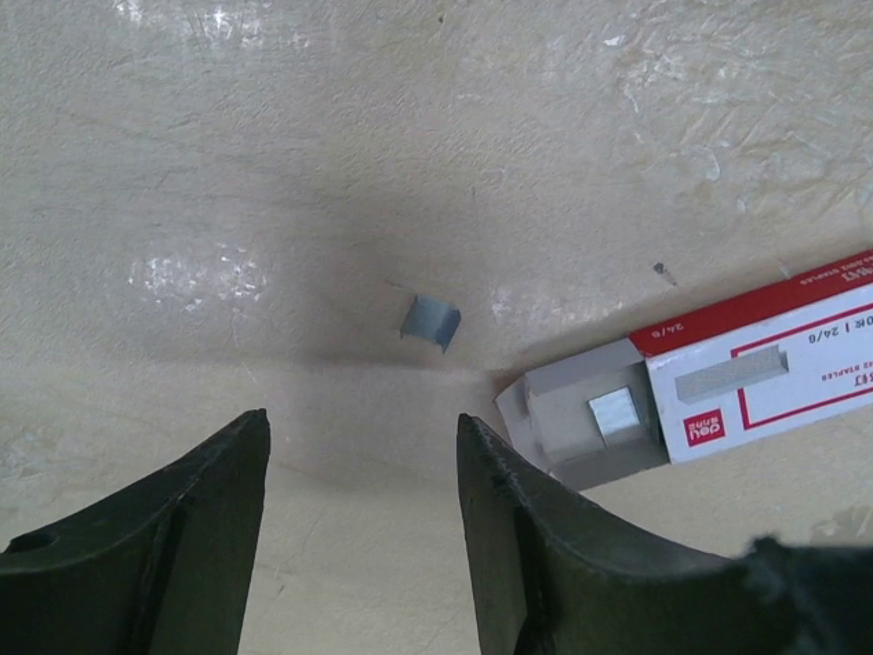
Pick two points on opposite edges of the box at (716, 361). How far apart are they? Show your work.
Actual size ≈ 3.9 cm
Opposite edges: (700, 310), (742, 443)
Apparent size = sqrt((742 - 700)^2 + (443 - 310)^2) = 139 px
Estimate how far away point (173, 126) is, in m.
0.139
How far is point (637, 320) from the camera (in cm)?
16.1
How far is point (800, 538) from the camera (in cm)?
19.6
